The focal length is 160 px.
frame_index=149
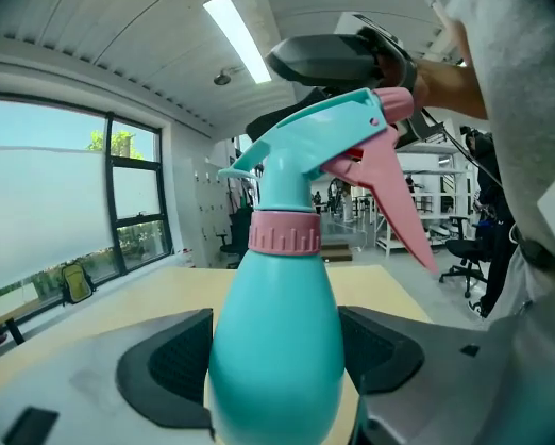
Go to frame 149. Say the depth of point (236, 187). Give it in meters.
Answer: 4.0 metres.
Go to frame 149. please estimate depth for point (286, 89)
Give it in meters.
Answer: 2.4 metres.
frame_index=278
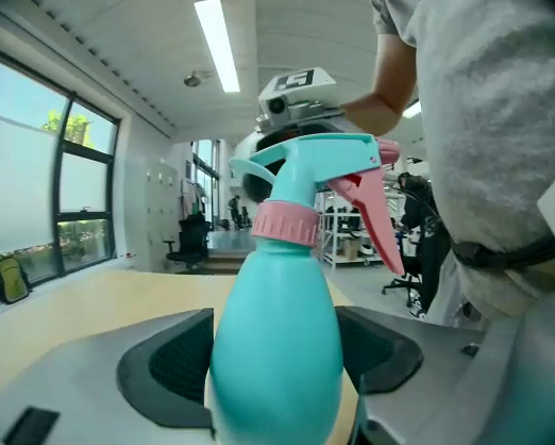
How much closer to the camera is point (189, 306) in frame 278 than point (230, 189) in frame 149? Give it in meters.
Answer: 3.5 metres.
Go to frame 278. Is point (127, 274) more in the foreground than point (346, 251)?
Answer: Yes.
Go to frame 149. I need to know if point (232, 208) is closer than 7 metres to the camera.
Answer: Yes.
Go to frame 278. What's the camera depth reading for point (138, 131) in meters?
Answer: 2.1 metres.
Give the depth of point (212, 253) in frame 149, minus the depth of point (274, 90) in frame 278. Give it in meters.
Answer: 2.4 metres.
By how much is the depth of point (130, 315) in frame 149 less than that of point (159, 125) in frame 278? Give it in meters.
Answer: 2.2 metres.
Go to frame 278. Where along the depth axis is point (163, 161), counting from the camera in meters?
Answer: 2.3 metres.
